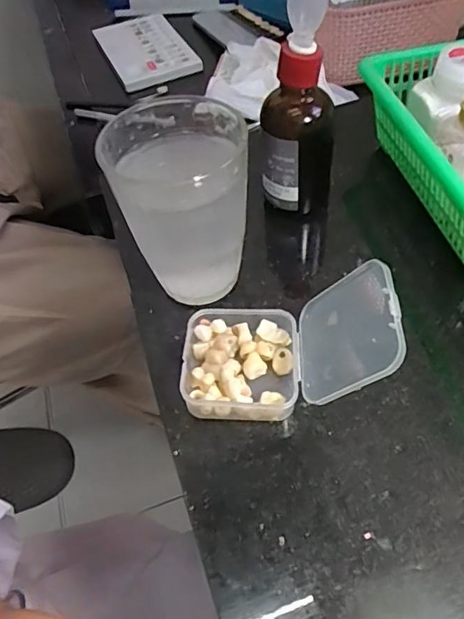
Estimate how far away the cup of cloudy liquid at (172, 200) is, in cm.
25.5
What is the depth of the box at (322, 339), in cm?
23.2
